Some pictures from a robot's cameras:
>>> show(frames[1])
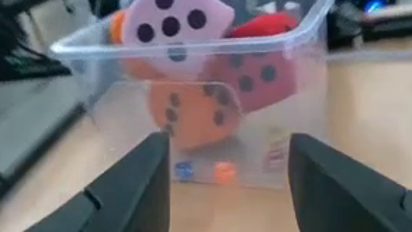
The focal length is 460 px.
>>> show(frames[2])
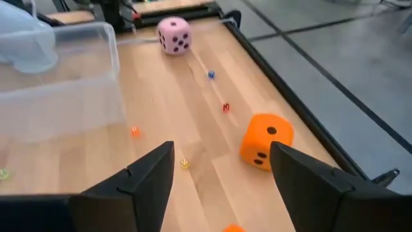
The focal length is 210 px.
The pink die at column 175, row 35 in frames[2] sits 57.0 cm from the camera.
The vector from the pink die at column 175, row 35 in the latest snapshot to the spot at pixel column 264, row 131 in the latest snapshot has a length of 36.5 cm.
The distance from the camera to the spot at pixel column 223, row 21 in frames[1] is 39.7 cm.
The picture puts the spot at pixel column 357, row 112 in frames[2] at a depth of 162.5 cm.
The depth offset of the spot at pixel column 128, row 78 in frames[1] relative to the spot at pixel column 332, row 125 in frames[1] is -14.2 cm.
